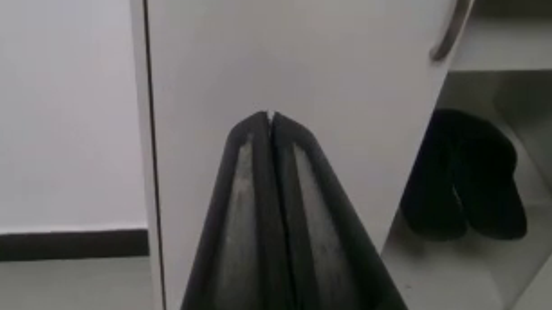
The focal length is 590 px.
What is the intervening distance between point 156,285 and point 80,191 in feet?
1.058

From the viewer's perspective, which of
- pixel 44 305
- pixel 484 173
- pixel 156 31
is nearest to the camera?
pixel 156 31

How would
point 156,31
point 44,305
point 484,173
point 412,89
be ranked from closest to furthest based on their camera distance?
point 156,31, point 412,89, point 484,173, point 44,305

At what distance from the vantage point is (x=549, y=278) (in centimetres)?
70.6

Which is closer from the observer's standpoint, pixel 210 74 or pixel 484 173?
pixel 210 74

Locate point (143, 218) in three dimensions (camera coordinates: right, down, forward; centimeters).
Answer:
(-20.8, 9.9, 90.8)

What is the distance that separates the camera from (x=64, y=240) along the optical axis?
904mm

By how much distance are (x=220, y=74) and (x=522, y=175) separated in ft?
1.546

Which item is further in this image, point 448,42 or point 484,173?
point 484,173

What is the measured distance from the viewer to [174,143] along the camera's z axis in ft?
1.474

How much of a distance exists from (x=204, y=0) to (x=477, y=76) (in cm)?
53.8

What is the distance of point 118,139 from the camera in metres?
0.789

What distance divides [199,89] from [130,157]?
0.426 metres

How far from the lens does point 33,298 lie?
2.904ft

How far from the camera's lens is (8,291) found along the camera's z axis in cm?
88.7

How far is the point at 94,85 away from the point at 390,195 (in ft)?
1.277

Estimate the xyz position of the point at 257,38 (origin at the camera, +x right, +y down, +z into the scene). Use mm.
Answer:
(-14, -78, 399)

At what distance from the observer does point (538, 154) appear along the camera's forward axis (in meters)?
0.742

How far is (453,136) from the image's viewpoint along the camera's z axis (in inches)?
28.91

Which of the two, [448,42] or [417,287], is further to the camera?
[417,287]

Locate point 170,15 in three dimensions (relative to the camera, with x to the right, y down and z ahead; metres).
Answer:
(-0.067, -0.089, 0.371)

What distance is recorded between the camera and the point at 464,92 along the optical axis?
2.698 ft

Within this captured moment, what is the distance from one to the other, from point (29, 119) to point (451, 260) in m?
0.617
